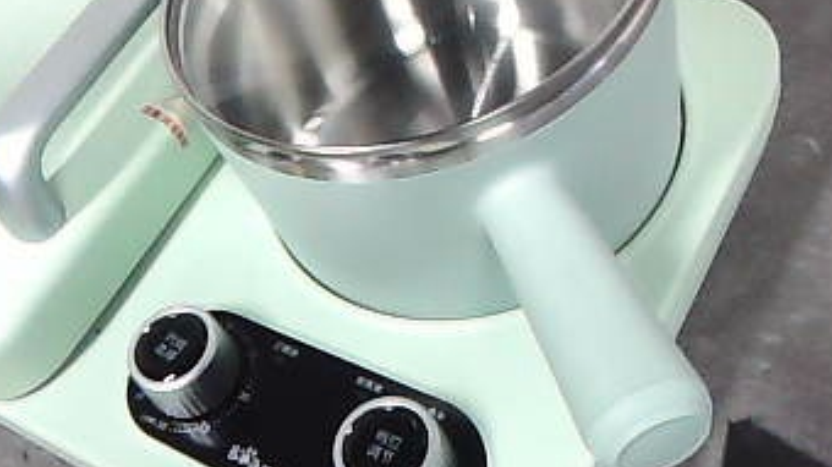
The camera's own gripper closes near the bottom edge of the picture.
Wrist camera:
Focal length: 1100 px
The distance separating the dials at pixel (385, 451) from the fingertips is 20.3 cm.
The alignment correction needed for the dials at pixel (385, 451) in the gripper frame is 1.3 cm right and 11.3 cm down.
